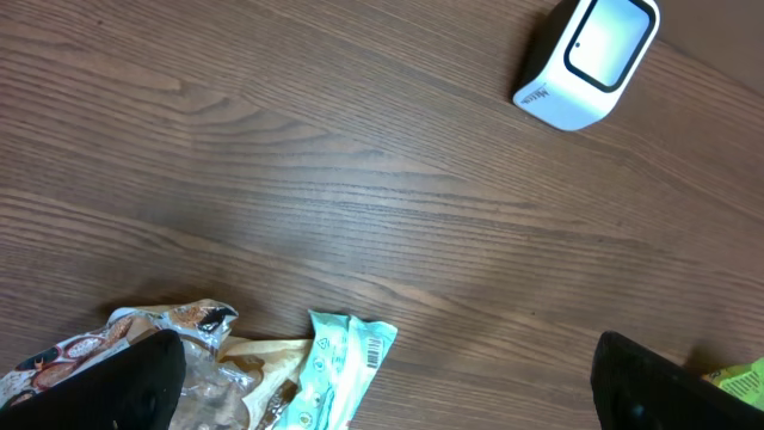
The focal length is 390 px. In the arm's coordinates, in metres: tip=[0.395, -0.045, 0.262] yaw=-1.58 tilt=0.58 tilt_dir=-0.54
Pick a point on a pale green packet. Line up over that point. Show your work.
Pale green packet: at (351, 342)
Going straight down, the gripper lands at: (289, 262)
Offset right in the picture: about 0.048 m
Offset up in the picture: about -0.064 m
Picture right, in the arm's axes = (cos(yaw), sin(yaw)) = (cos(-1.58), sin(-1.58)) = (-0.009, -1.000)
Picture up, in the arm's axes = (-sin(yaw), cos(yaw)) = (1.000, -0.009)
Move = offset right * picture right + offset up * picture up = 0.048 * (-0.009, -1.000) + (-0.064) * (1.000, -0.009) = (-0.064, -0.047) m
Target = tip + move = (0.395, -0.045) + (-0.064, -0.047) = (0.331, -0.092) m
Length of the move = sqrt((-0.064)^2 + (-0.047)^2) = 0.079 m
Lined up to begin with (within 0.02 m)? 0.079 >= 0.02, so no
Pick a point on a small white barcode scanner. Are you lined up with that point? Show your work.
Small white barcode scanner: at (595, 35)
Going straight down, the gripper lands at: (289, 262)
Offset right in the picture: about 0.271 m
Offset up in the picture: about 0.217 m
Picture right, in the arm's axes = (cos(yaw), sin(yaw)) = (cos(-1.58), sin(-1.58)) = (-0.009, -1.000)
Picture up, in the arm's axes = (-sin(yaw), cos(yaw)) = (1.000, -0.009)
Move = offset right * picture right + offset up * picture up = 0.271 * (-0.009, -1.000) + 0.217 * (1.000, -0.009) = (0.215, -0.273) m
Target = tip + move = (0.395, -0.045) + (0.215, -0.273) = (0.610, -0.318) m
Length of the move = sqrt(0.215^2 + (-0.273)^2) = 0.347 m
Lined up (within 0.02 m)? 0.347 >= 0.02, so no
